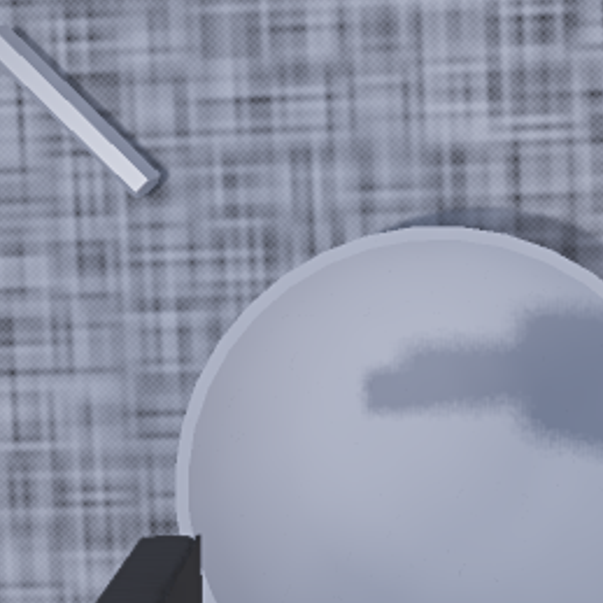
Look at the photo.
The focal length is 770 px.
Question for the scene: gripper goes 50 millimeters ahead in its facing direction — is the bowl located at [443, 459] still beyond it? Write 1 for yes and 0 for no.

1

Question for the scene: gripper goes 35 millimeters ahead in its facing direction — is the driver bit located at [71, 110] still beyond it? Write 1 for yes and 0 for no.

1

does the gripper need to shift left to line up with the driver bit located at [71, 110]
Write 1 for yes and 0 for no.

1

